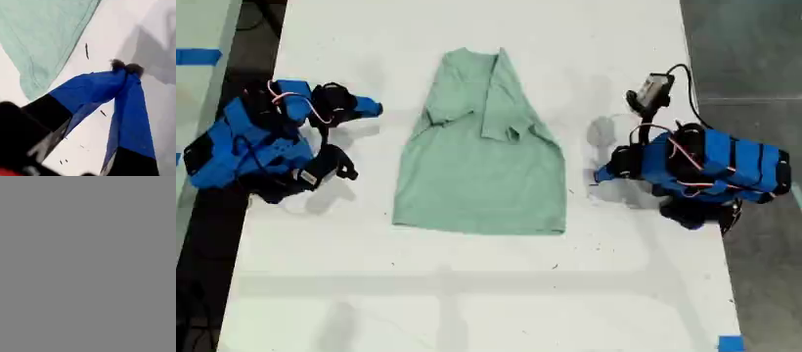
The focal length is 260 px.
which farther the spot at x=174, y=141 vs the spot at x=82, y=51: The spot at x=82, y=51
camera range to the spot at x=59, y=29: 7.8 inches
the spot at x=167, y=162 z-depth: 6.6 inches
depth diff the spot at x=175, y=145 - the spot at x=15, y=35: -3.1 inches
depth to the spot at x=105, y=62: 7.1 inches
